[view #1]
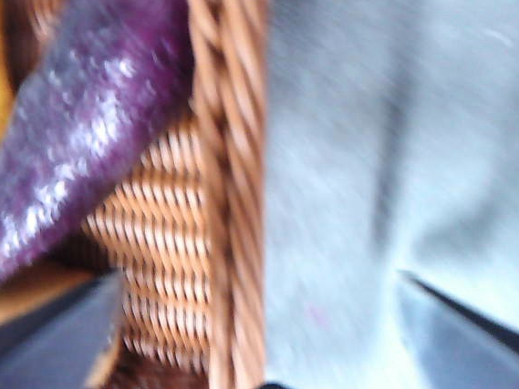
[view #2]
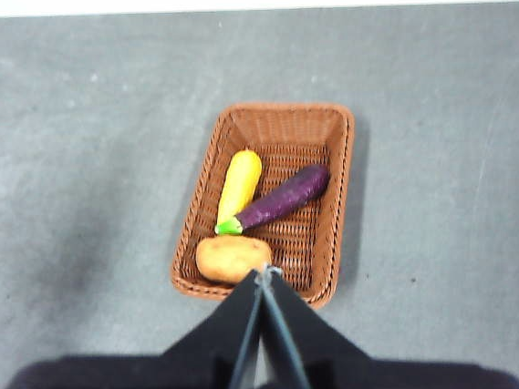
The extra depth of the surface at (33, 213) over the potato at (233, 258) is 17 cm.
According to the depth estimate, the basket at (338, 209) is 49 cm from the camera.
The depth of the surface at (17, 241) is 63 cm.
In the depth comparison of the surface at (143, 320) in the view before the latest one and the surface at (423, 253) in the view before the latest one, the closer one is the surface at (423, 253) in the view before the latest one.
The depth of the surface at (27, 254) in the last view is 61 cm.
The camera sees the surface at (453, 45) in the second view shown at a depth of 67 cm.
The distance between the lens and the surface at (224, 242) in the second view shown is 48 cm.
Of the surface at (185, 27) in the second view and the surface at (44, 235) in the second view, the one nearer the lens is the surface at (44, 235) in the second view.
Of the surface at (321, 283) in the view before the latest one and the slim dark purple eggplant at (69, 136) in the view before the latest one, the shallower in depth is the slim dark purple eggplant at (69, 136) in the view before the latest one.
